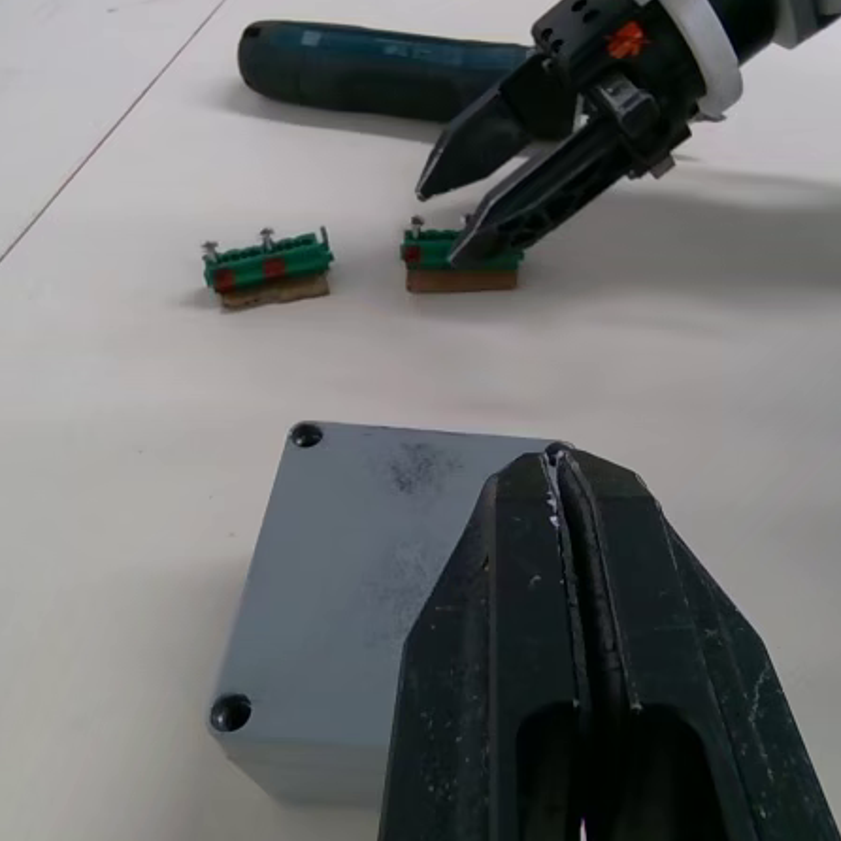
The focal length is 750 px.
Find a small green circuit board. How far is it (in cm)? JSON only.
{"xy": [289, 259], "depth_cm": 29.0}
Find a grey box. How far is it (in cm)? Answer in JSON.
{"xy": [370, 506], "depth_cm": 17.2}
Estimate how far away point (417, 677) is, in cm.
6.1
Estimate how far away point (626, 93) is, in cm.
25.7
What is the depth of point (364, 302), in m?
0.295
